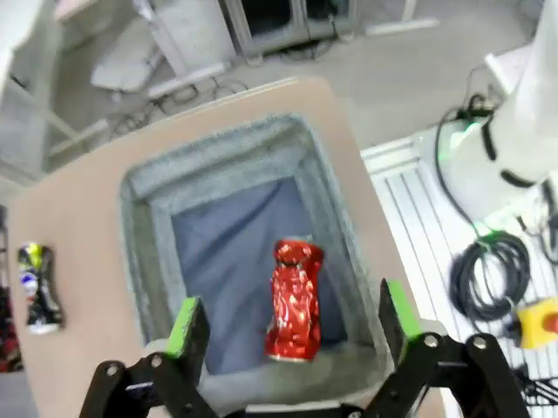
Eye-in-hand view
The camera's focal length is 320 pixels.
I'm about to grab the red can at <296, 300>. How wide is it? No need to be exact.
Answer:
about 46 millimeters
Whats the length of the red can at <296, 300>
No need to be exact.
Answer:
about 120 millimeters
Now find how far the dark can at <39, 286> is from the basket at <140, 235>. No need to be exact.
Answer:
about 194 millimeters
what is distance of the dark can at <39, 286> to the camera
No need to be exact.
Answer:
about 344 millimeters
